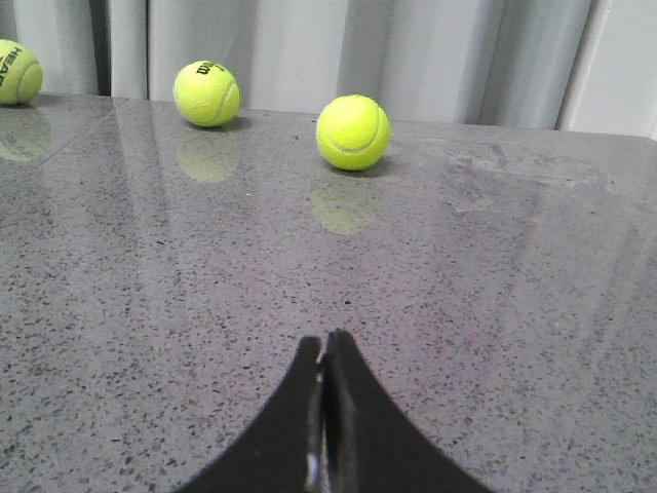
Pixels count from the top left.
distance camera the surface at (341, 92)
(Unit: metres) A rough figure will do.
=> The surface at (341, 92) appears at a camera distance of 0.64 m.
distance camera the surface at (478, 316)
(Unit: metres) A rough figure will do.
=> The surface at (478, 316) appears at a camera distance of 0.28 m.
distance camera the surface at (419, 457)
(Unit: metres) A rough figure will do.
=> The surface at (419, 457) appears at a camera distance of 0.07 m.
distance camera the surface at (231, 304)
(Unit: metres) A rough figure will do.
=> The surface at (231, 304) appears at a camera distance of 0.27 m.
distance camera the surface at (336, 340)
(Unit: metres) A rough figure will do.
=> The surface at (336, 340) appears at a camera distance of 0.11 m.
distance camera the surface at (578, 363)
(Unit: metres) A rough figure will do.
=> The surface at (578, 363) appears at a camera distance of 0.25 m.
